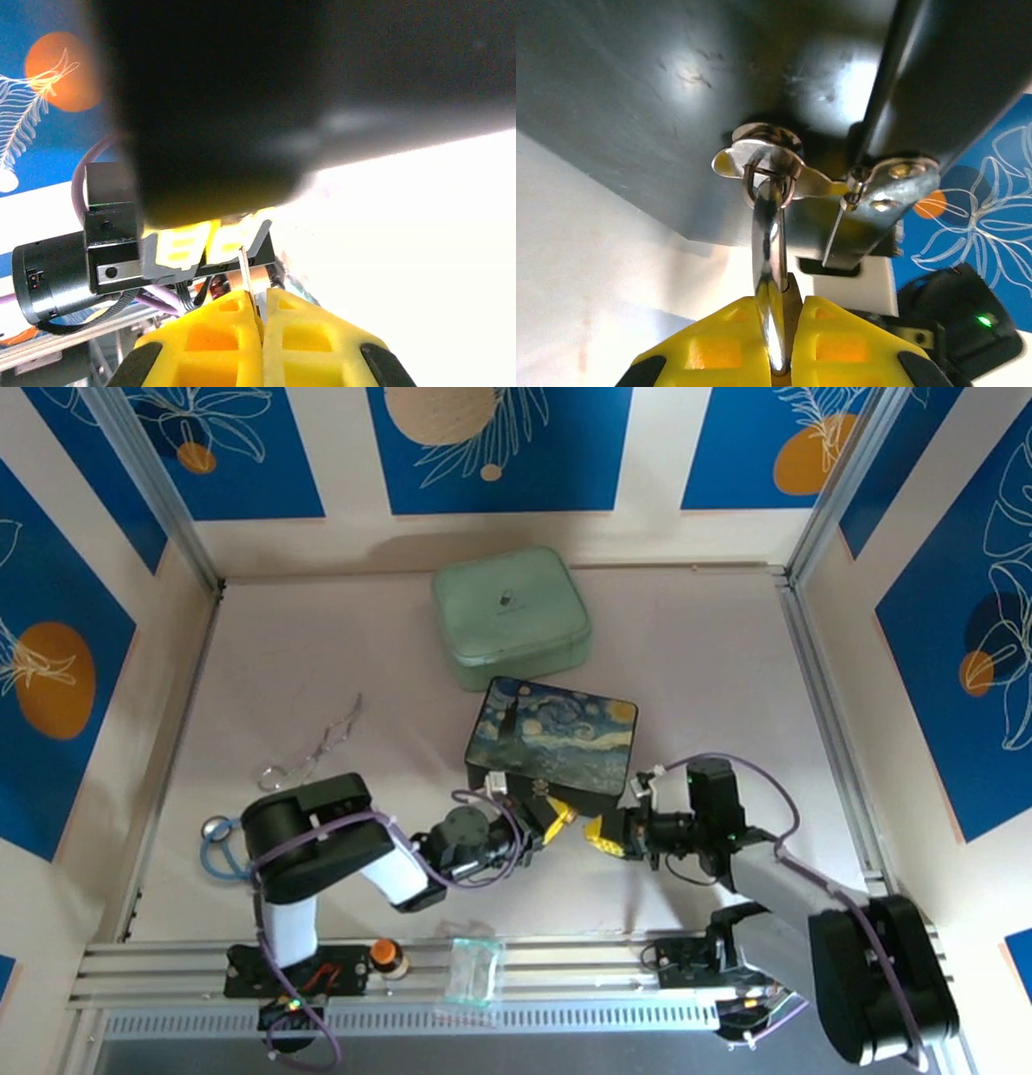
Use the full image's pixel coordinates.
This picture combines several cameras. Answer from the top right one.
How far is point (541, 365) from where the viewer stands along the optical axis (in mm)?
106

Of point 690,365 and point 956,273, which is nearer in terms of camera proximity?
point 690,365

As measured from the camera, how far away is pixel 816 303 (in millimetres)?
85

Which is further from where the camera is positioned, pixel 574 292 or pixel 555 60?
pixel 574 292

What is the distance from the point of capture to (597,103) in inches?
2.76

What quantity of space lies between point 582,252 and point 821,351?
0.090m

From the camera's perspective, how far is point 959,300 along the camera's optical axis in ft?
0.765

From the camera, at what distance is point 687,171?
9.4 centimetres

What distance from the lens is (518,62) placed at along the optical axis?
62 mm

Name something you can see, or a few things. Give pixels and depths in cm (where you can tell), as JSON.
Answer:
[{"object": "latch ring", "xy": [748, 185]}, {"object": "padlock", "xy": [794, 303], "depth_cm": 8.2}]

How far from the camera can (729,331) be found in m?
0.073

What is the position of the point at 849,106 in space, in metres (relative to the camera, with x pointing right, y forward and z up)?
(0.014, 0.060, 0.016)

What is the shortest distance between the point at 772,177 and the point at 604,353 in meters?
0.120

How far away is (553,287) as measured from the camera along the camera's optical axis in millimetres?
104

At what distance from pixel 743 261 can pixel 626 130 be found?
306mm

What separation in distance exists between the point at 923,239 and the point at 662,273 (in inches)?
21.18

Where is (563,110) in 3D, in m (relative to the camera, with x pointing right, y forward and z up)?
(-0.047, 0.074, 0.019)

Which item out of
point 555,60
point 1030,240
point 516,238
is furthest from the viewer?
point 1030,240
